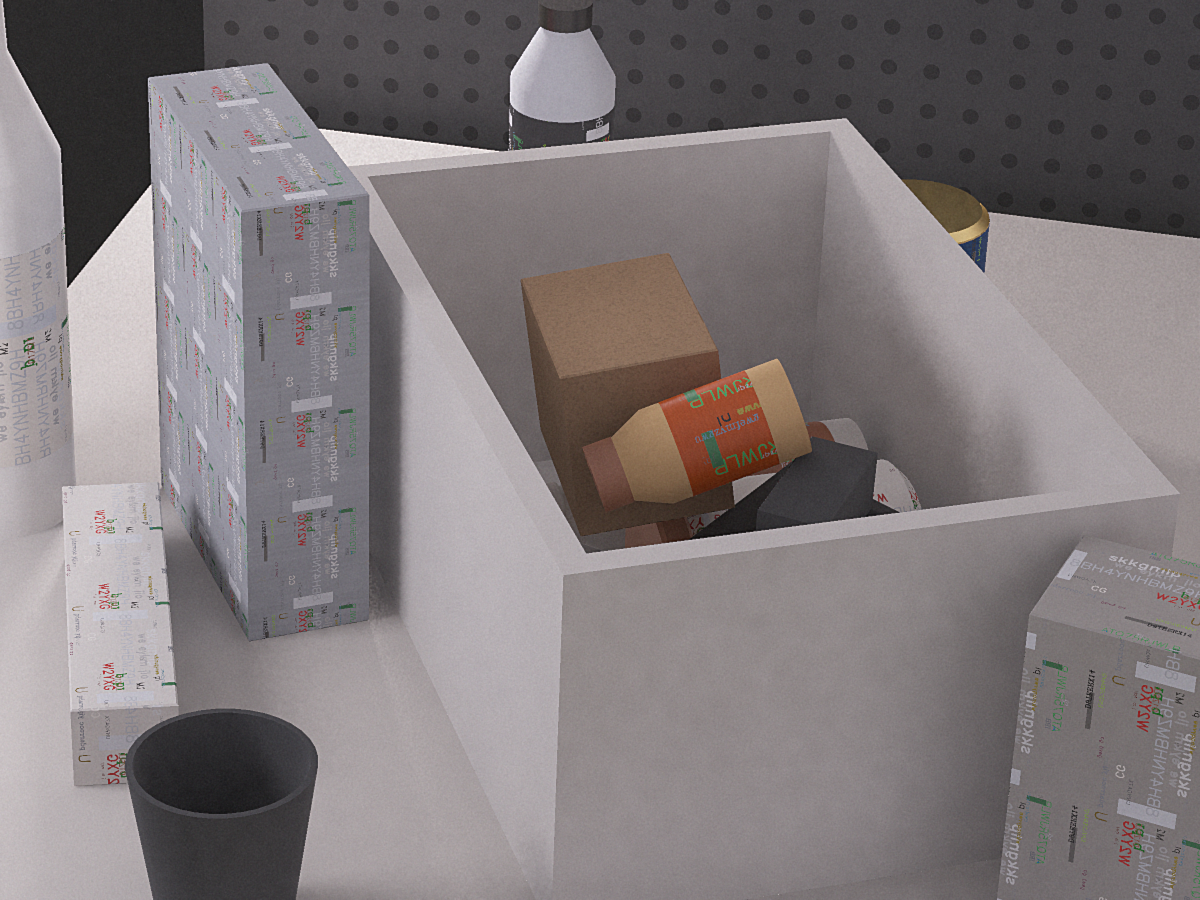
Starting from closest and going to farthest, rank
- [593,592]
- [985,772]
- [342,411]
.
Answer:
[593,592], [985,772], [342,411]

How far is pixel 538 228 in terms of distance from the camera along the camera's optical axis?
1664mm

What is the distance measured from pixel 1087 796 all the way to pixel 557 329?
33.5 cm

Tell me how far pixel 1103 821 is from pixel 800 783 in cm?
12.6

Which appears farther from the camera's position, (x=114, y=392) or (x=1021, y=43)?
(x=1021, y=43)

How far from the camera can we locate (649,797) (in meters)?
1.38

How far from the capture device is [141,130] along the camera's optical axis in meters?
2.81

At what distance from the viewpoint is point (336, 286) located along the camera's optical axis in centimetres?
150.7

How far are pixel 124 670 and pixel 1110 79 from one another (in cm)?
77.5

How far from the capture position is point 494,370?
169.6 centimetres

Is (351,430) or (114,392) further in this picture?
(114,392)

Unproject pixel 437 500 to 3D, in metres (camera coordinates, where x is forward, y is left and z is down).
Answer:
(1.504, 0.071, 0.022)

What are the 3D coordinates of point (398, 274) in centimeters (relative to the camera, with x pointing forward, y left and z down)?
(153.4, 9.0, -7.8)

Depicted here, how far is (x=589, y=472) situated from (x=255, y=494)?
15.4cm

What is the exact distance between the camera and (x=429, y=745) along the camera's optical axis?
1.51 m

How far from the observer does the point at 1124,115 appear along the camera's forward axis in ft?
6.55

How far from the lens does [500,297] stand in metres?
1.68

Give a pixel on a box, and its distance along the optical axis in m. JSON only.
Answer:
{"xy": [116, 624], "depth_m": 1.515}
